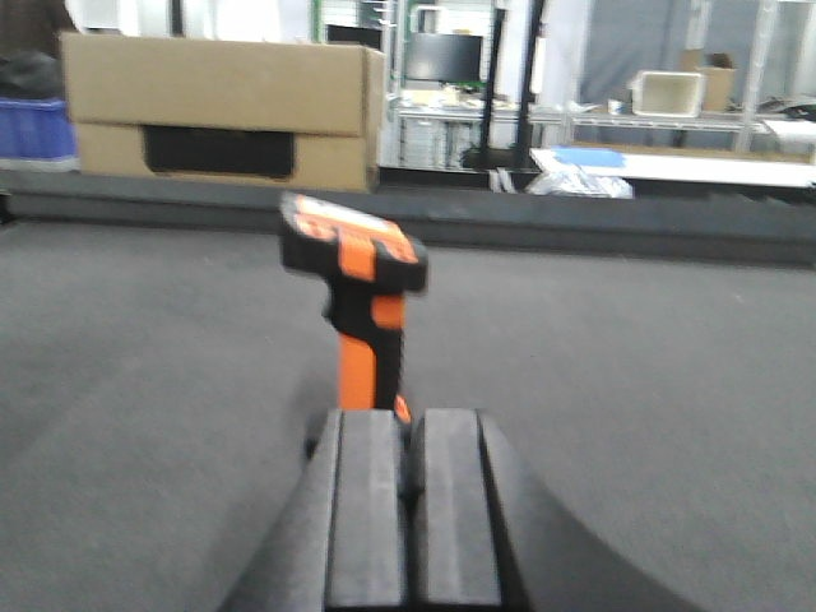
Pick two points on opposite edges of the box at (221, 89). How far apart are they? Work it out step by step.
Actual size ≈ 21.5 cm
Endpoints: (218, 180), (224, 41)
Size in pixels = √((224 - 218)² + (180 - 41)²) = 139 px
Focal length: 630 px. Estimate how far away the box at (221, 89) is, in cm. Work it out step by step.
Distance = focal length · actual size / size in pixels = 630 · 21.5 / 139 = 97.4 cm
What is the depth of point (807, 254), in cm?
95.2
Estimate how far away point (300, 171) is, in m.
1.037
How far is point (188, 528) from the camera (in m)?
0.380
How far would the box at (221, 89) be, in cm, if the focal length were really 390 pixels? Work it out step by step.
Distance = focal length · actual size / size in pixels = 390 · 21.5 / 139 = 60.3 cm
